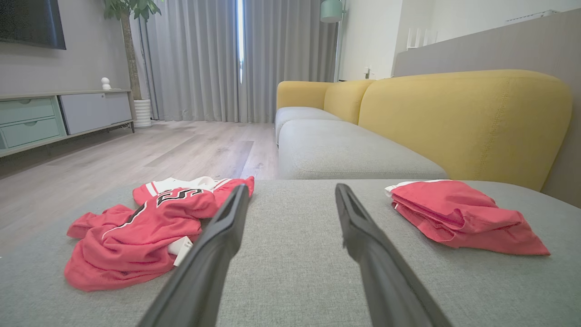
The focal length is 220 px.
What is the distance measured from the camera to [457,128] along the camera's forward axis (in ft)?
2.57

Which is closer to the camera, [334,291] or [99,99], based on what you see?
[334,291]

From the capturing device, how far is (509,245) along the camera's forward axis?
0.898 feet

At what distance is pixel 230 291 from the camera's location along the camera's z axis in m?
0.23

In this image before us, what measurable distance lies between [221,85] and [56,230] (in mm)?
3650

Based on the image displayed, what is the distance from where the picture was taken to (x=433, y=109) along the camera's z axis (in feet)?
3.00

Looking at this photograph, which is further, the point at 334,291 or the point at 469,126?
the point at 469,126

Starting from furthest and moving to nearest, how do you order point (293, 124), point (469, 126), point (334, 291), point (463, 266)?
1. point (293, 124)
2. point (469, 126)
3. point (463, 266)
4. point (334, 291)

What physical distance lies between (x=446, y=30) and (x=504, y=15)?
467mm

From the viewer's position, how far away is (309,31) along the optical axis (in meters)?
3.40

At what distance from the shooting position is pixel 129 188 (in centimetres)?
47.9

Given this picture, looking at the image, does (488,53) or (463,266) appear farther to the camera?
(488,53)

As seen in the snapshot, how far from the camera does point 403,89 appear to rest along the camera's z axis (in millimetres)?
1154

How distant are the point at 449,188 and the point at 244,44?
3.77m

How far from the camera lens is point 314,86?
9.249 ft

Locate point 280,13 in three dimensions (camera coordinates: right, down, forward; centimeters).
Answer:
(-14.9, -240.9, 328.3)

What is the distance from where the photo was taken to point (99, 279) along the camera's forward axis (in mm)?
217

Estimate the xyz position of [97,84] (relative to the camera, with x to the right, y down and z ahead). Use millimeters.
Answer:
(-2204, -1018, 2451)

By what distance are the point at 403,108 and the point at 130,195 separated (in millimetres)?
1197

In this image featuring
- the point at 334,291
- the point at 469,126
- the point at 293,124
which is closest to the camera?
the point at 334,291

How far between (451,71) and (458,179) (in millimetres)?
806

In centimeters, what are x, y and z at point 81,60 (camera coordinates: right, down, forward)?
(-218.5, -118.0, 220.2)

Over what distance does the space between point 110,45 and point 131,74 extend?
0.38m
